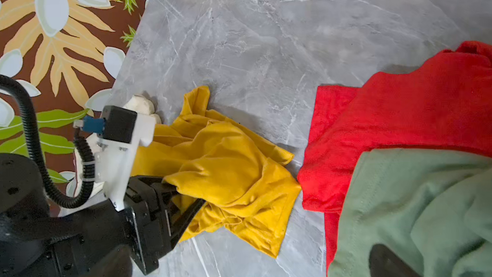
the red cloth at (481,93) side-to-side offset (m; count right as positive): 0.21
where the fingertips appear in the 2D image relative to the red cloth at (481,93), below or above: below
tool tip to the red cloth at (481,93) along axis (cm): 14
